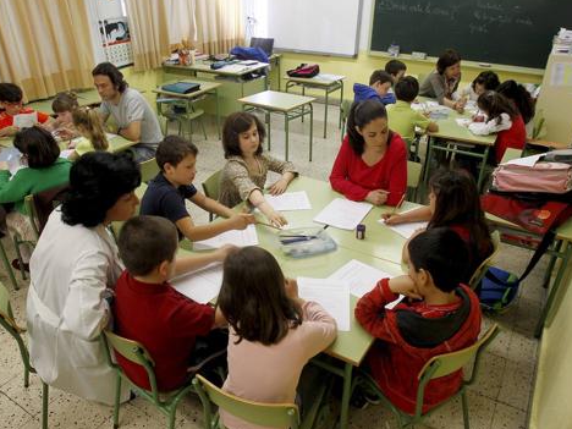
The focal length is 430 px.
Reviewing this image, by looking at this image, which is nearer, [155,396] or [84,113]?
[155,396]

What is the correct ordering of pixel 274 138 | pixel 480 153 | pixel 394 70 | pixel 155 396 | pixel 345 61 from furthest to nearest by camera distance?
pixel 345 61, pixel 274 138, pixel 394 70, pixel 480 153, pixel 155 396

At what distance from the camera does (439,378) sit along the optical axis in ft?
5.36

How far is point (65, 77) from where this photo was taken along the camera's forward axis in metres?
4.90

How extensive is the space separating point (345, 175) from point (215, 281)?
4.12ft

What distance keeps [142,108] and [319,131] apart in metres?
3.01

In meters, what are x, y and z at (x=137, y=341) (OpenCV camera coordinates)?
(-0.55, 0.48, 1.60)

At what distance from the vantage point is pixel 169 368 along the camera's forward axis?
66.3 inches

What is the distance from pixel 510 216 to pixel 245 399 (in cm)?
192

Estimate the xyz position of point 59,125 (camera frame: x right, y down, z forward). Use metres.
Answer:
(-1.95, -0.76, 3.69)

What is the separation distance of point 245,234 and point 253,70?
4356mm

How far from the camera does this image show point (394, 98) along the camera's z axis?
15.2 ft

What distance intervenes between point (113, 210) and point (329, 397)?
4.30 ft

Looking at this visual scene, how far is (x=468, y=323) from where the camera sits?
5.05 ft

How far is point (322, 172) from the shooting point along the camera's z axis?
4869 mm

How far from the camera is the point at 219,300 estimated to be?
140cm

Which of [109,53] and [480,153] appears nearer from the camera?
[480,153]

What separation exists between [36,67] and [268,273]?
4.53 metres

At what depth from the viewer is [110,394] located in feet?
6.05

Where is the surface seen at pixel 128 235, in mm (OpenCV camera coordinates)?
(-559, 74, 1528)

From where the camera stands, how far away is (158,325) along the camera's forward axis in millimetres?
1548

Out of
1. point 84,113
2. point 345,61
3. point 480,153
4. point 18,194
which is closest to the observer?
point 18,194

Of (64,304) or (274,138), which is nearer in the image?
(64,304)
